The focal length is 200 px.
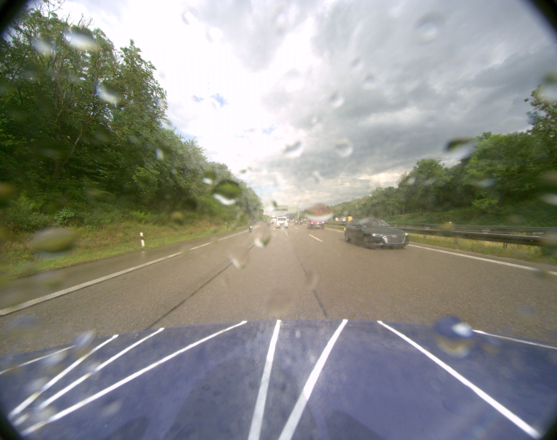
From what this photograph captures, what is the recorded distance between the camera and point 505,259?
6504mm

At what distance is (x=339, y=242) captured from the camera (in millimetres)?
12917

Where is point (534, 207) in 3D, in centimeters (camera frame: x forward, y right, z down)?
(2701, 3515, -197)

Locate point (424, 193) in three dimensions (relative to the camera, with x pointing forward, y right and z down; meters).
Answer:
(69.07, 51.22, -10.07)

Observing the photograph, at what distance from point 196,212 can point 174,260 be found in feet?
88.0

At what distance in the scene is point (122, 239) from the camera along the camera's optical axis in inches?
550

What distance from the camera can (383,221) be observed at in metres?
65.9

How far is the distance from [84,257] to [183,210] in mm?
20665

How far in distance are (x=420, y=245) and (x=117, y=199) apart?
2503cm

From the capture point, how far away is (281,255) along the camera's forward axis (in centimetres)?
905

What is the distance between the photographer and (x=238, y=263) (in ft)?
25.1

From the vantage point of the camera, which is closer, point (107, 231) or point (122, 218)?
point (107, 231)

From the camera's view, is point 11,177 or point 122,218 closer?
point 11,177

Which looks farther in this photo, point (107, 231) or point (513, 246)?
point (107, 231)

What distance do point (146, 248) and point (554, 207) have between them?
4494 centimetres

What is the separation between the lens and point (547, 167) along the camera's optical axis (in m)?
27.4

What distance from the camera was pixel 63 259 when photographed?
9.70 meters

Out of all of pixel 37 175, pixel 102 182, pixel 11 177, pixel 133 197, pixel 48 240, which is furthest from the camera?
pixel 133 197

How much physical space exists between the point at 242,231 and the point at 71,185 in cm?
1722

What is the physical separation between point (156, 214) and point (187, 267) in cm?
1571

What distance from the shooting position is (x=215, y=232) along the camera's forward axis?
27169 millimetres

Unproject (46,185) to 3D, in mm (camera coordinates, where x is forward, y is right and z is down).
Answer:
(13109, -15631, -2490)

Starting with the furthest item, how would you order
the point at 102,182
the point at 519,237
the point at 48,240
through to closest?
the point at 102,182
the point at 48,240
the point at 519,237
